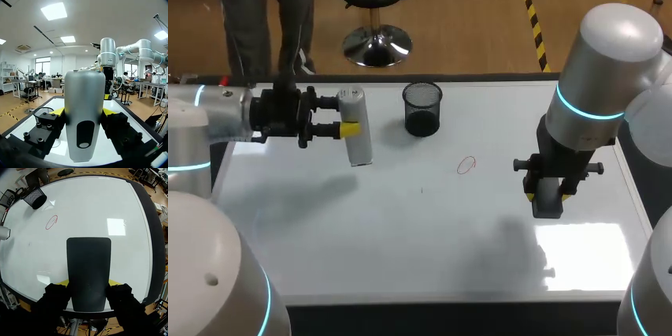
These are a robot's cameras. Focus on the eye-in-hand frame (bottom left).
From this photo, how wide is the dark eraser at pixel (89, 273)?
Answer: 4.9 cm
